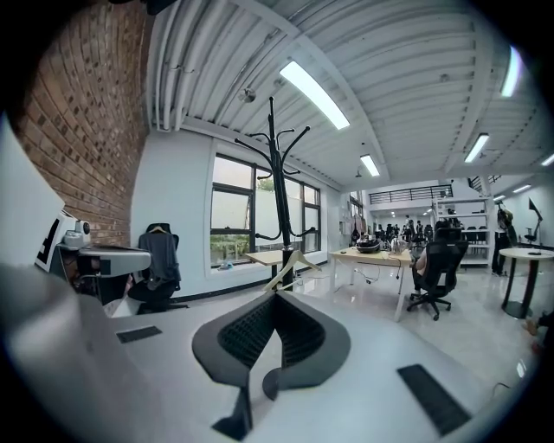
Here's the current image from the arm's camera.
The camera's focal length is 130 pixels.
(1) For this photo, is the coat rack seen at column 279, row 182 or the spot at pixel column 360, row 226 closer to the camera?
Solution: The coat rack seen at column 279, row 182 is closest.
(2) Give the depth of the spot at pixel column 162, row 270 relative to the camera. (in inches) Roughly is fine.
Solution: I'd say 46 inches.
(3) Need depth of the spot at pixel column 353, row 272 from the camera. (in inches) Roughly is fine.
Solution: The spot at pixel column 353, row 272 sits about 87 inches away.
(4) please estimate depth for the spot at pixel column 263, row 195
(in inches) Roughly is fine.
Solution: Close to 114 inches.
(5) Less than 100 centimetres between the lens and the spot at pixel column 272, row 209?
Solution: No
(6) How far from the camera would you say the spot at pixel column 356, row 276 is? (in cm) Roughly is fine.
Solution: I'd say 257 centimetres.
